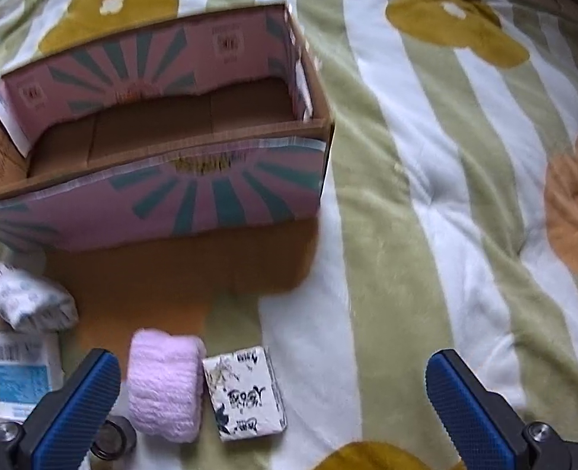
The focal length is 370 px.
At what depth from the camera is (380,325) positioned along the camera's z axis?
25.0 centimetres

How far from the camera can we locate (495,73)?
41.1 centimetres

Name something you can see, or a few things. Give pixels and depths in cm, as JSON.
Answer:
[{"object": "blue-and-white carton", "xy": [21, 370], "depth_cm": 22.8}, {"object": "pink fuzzy roll", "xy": [164, 389], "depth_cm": 22.7}, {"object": "black jar", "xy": [114, 439], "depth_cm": 22.5}, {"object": "green-and-white striped blanket", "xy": [448, 201], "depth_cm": 32.5}, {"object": "white rolled sock", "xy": [31, 296], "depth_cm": 22.2}, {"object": "small floral packet", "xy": [246, 394], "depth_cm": 23.5}]

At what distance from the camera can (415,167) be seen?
328mm

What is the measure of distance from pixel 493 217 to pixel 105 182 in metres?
0.34

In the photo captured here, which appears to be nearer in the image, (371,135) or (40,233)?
(40,233)

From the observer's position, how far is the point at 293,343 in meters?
0.26

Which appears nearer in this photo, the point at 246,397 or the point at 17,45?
the point at 246,397

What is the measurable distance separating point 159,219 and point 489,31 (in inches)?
22.30

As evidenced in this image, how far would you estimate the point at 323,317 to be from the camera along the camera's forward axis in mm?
262

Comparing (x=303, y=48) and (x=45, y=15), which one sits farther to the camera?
(x=45, y=15)

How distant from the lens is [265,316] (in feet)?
0.89

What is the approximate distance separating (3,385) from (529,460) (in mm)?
353

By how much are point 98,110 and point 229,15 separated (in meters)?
0.19

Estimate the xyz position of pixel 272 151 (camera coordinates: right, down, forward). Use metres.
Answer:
(-0.010, -0.055, 0.234)

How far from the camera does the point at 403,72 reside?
1.337 feet

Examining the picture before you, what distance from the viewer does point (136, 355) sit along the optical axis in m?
0.23

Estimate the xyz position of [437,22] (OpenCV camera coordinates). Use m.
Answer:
(0.230, -0.325, 0.453)
